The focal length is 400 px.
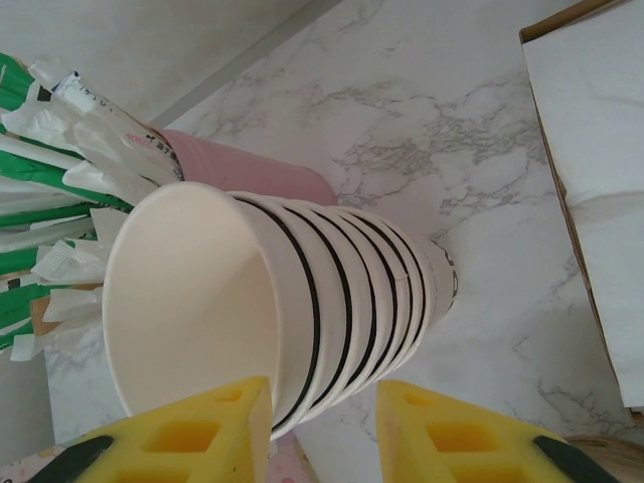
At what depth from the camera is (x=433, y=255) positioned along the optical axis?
0.243m

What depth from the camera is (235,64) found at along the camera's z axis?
0.406 meters

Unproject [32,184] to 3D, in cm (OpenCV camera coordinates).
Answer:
(-16.8, -3.5, 22.8)

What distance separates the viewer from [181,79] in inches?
17.14

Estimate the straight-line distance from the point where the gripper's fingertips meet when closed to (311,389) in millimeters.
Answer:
26

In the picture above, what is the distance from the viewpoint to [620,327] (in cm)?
18.7

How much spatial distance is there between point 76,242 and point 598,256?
231 mm

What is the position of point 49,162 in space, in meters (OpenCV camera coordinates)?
(-0.128, -0.039, 0.185)

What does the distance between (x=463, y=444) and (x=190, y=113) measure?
1.468 feet

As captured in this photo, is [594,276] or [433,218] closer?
[594,276]

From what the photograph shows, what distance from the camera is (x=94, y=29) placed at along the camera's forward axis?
340 mm

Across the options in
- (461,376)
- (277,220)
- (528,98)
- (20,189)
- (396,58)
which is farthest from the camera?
(396,58)

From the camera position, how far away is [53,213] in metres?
0.240

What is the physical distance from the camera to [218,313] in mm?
165

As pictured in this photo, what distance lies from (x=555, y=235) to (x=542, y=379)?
93 millimetres

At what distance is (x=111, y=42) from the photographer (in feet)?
1.182

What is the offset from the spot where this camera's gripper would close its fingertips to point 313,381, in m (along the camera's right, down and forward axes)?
(-0.003, 0.005, 0.024)

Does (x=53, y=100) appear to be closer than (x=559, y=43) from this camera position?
Yes

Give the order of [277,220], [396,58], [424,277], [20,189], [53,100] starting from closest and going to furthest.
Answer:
[277,220], [53,100], [424,277], [20,189], [396,58]

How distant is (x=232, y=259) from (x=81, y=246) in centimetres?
5.6

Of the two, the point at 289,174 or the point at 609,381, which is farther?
the point at 289,174

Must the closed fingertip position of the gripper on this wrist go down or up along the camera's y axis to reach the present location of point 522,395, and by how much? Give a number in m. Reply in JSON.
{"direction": "down", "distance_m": 0.064}

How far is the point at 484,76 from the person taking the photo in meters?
0.274

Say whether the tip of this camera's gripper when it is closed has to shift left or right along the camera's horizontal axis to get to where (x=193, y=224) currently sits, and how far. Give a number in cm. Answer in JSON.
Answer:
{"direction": "left", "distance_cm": 4.7}

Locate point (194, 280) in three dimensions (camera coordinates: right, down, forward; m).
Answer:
(-0.051, 0.014, 0.160)

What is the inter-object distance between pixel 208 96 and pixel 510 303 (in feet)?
1.177

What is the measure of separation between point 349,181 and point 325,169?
0.027 m
